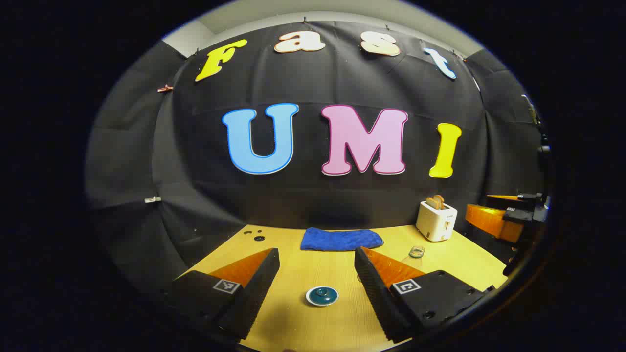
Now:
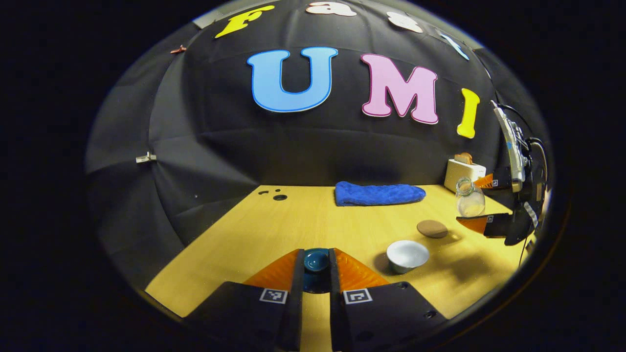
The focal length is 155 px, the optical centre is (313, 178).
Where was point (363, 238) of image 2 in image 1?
[306, 280]
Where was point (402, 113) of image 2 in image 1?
[362, 168]
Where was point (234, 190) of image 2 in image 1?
[225, 228]
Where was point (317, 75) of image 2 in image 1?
[280, 137]
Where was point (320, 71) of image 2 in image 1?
[282, 133]
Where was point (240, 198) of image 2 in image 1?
[229, 236]
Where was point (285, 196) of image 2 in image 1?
[264, 237]
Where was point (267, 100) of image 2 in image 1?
[242, 163]
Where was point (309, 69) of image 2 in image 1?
[273, 131]
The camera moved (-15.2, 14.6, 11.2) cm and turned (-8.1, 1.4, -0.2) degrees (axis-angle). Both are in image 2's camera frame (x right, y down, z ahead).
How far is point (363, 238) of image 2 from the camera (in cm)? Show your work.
Same point in image 1: (306, 280)
Lens distortion: too large to triangulate
Estimated depth ≈ 32.8 cm
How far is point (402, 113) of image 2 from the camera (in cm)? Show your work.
Same point in image 1: (362, 168)
Lens distortion: too large to triangulate
Estimated depth ≈ 48.2 cm
